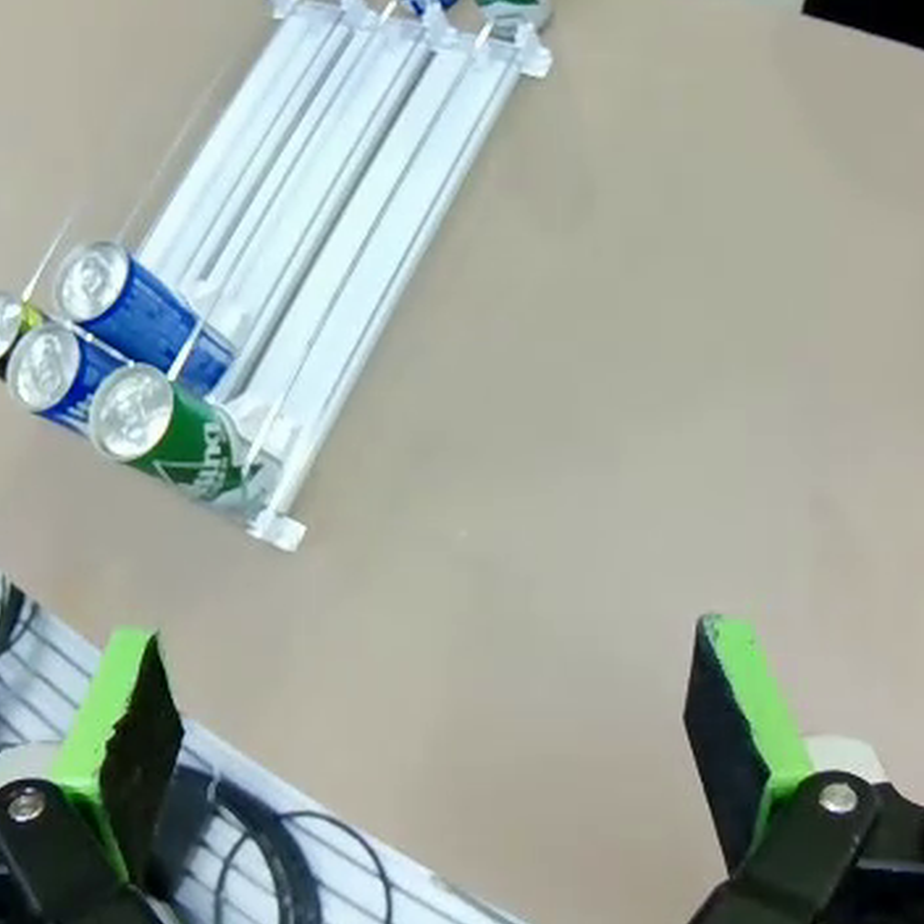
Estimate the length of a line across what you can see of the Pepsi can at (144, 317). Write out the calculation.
Actual size: about 4.7 cm
Opposite edges: (118, 349), (169, 289)
Size in pixels = sqrt((169 - 118)^2 + (349 - 289)^2) = 79 px
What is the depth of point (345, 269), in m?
0.63
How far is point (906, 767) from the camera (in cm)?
43.2
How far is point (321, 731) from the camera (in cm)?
52.7
